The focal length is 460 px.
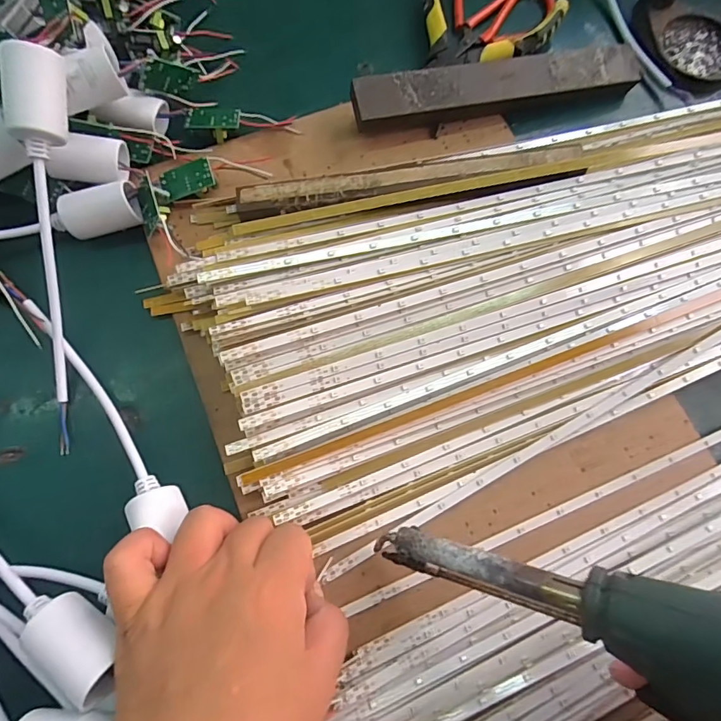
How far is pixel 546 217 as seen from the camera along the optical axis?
0.278m

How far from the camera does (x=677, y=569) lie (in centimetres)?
25.0

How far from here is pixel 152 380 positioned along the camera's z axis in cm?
28.6

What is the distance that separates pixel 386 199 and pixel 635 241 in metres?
0.153

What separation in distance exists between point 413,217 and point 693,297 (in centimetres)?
17.5

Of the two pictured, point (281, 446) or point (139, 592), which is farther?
point (281, 446)

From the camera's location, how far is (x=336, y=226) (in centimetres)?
28.8

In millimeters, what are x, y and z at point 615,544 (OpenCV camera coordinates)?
(141, 102, 257)

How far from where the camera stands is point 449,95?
313 millimetres

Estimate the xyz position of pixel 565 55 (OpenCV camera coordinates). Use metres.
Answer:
(0.145, -0.215, 0.326)

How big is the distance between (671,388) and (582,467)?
7.4 cm

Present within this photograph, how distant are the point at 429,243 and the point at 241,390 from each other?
0.137m

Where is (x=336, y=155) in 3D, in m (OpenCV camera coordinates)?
(-0.017, -0.144, 0.325)

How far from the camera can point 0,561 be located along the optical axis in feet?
0.753

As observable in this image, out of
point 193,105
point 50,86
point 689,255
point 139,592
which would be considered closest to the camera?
point 139,592

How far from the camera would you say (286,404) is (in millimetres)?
248

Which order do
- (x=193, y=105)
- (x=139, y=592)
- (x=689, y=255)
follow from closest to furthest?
(x=139, y=592) < (x=689, y=255) < (x=193, y=105)

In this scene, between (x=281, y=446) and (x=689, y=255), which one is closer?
(x=281, y=446)

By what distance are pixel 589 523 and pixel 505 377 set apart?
9.4 centimetres

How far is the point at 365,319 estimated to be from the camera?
0.843ft

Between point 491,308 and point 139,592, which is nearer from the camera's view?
point 139,592

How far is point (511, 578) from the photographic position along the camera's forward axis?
7.63 inches

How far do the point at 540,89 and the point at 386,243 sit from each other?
172 mm
